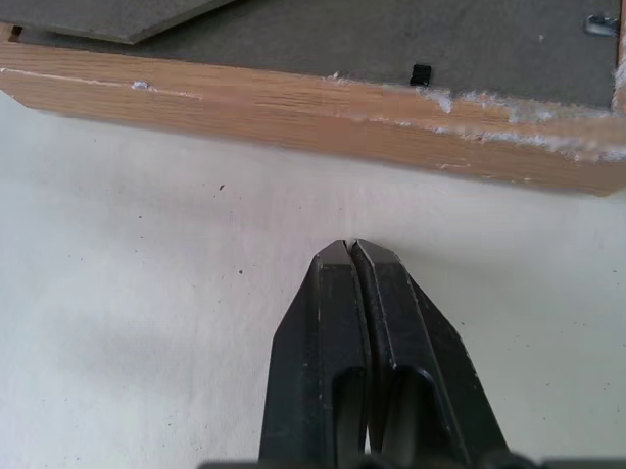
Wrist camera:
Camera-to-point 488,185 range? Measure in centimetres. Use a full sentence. Along the camera's viewing axis, point 488,185 is 10.4 cm out.
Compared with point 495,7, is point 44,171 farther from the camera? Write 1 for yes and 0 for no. 1
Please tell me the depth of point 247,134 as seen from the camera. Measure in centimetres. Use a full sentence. The distance between the lens and point 247,134 is 10.9 cm.
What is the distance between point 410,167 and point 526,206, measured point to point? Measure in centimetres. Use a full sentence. The 3D distance between point 410,167 and point 526,206 comes to 3.1 cm.
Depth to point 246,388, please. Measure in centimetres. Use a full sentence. The depth of point 246,388 is 10.5 cm.
